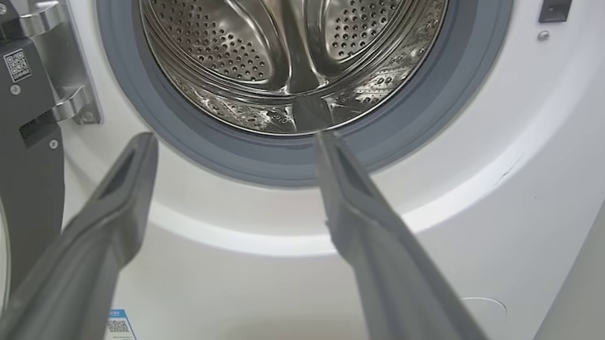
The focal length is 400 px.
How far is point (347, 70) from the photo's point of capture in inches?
30.67

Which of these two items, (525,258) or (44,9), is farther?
(525,258)

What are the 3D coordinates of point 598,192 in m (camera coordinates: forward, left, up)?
(0.447, -0.297, -0.021)

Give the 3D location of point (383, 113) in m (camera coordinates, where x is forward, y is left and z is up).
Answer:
(0.454, -0.087, 0.063)

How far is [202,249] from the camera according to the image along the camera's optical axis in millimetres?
450

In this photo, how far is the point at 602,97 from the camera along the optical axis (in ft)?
1.231

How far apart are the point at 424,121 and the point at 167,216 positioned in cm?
28.2

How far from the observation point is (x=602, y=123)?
39.3cm

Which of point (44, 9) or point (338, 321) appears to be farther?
point (338, 321)

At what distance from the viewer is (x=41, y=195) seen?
304 millimetres

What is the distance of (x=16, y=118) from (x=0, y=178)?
0.148ft

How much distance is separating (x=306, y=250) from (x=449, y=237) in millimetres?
154

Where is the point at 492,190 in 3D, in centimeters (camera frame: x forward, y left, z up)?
(43.0, -18.6, -1.9)

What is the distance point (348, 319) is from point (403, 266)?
50.5 centimetres

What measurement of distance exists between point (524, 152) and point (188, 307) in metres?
0.414

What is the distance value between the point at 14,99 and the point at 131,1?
4.72 inches

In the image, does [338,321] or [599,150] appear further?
[338,321]

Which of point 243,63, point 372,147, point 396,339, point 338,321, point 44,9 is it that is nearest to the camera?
point 396,339

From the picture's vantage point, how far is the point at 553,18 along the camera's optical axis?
13.67 inches

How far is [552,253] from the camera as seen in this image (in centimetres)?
50.0

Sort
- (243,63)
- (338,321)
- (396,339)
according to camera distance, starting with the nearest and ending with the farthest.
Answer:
1. (396,339)
2. (338,321)
3. (243,63)

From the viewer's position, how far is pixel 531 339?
2.025ft

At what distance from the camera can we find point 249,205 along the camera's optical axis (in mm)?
445
